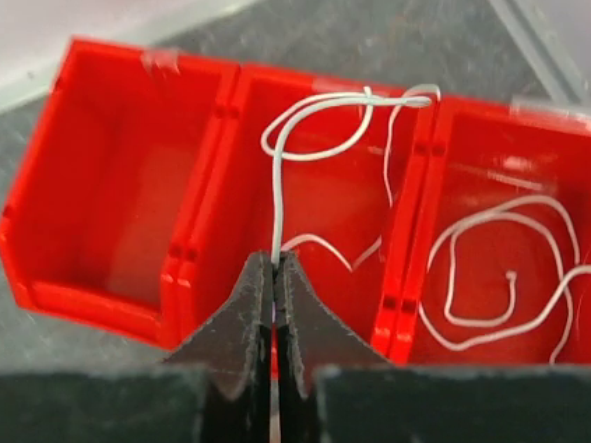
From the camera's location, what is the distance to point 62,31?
43.3 cm

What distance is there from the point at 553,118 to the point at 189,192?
8.20 inches

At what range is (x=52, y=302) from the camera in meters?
0.350

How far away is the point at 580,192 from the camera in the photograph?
356mm

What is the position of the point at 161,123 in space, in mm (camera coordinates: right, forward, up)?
(-102, 411, 75)

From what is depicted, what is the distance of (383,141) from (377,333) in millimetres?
142

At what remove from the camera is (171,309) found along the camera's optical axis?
31.5cm

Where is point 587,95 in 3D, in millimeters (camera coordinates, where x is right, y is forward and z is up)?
(232, 433, 100)

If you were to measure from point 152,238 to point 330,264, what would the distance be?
128 millimetres

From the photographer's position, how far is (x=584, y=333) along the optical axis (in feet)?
1.058

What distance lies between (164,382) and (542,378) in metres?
0.024

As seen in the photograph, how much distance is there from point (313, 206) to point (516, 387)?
0.350 m

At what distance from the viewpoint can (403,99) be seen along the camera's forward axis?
12.34 inches

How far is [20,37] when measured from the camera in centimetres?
42.0

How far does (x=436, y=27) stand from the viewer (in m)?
0.413

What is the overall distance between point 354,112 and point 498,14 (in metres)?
0.158

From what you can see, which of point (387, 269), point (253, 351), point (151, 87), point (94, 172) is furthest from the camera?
point (94, 172)

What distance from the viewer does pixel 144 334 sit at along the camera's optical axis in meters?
0.341

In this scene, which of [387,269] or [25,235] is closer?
[387,269]

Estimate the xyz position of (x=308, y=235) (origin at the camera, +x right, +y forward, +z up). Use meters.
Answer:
(0.008, 0.377, -0.009)

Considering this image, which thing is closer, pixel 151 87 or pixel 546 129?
pixel 546 129

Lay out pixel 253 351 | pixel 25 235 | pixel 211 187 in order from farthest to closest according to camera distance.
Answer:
1. pixel 25 235
2. pixel 211 187
3. pixel 253 351

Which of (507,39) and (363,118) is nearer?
(363,118)
